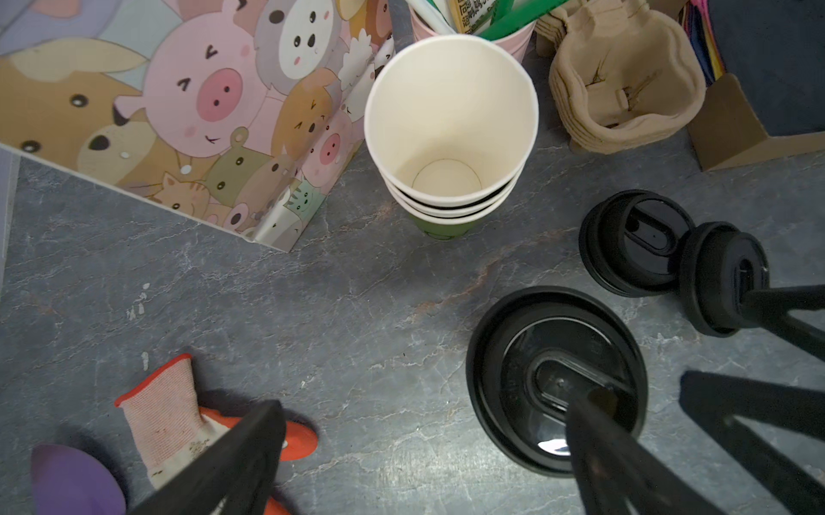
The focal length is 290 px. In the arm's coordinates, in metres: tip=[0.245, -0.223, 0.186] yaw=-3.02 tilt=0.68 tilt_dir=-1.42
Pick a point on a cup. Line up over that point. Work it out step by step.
Cup: at (451, 116)
Where the gripper would land: (422, 355)
Error right in the image ~ 0.022 m
Error up in the image ~ 0.149 m
Image right, in the arm's axes = (cos(yaw), sin(yaw)) = (cos(-3.02), sin(-3.02)) = (-0.993, -0.121)
Image up, in the arm's axes = (-sin(yaw), cos(yaw)) = (0.121, -0.993)
Move = error right * image right + error up * image up = 0.022 * (-0.993, -0.121) + 0.149 * (0.121, -0.993) = (-0.004, -0.151) m
Target = tip + move = (0.245, -0.223) + (-0.004, -0.151) = (0.241, -0.374) m
Length of the move = sqrt((-0.004)**2 + (-0.151)**2) = 0.151 m
Lined up to begin with (within 0.02 m)? 0.151 >= 0.02, so no
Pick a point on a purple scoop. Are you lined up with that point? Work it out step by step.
Purple scoop: at (75, 487)
Where the gripper would land: (422, 355)
Error right in the image ~ -0.313 m
Error up in the image ~ -0.106 m
Image right, in the arm's axes = (cos(yaw), sin(yaw)) = (cos(-3.02), sin(-3.02)) = (-0.993, -0.121)
Image up, in the arm's axes = (-sin(yaw), cos(yaw)) = (0.121, -0.993)
Move = error right * image right + error up * image up = -0.313 * (-0.993, -0.121) + (-0.106) * (0.121, -0.993) = (0.298, 0.143) m
Target = tip + move = (0.245, -0.223) + (0.298, 0.143) = (0.543, -0.080) m
Length of the move = sqrt(0.298**2 + 0.143**2) = 0.331 m
Lined up (within 0.02 m)? 0.331 >= 0.02, so no
